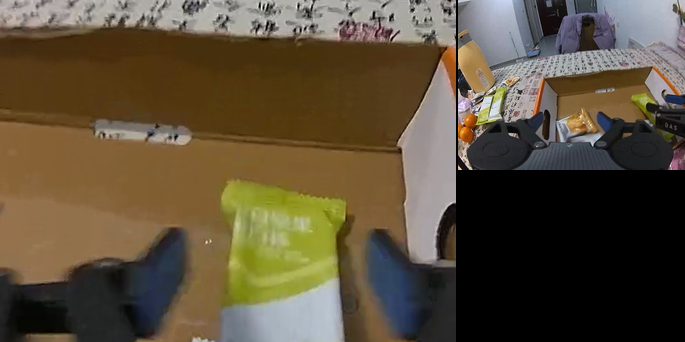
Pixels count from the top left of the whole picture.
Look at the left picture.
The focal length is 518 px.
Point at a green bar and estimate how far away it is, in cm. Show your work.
Pixel: (284, 263)
Opposite edges: (226, 280), (340, 282)
Span in pixels = √((340 − 226)² + (282 − 280)²) = 114 px
Physical span ≈ 4.1 cm
Depth = focal length × physical span / span in pixels = 518 × 4.1 / 114 = 18.6 cm
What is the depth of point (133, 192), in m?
0.254
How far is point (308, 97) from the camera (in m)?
0.262
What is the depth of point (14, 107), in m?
0.289
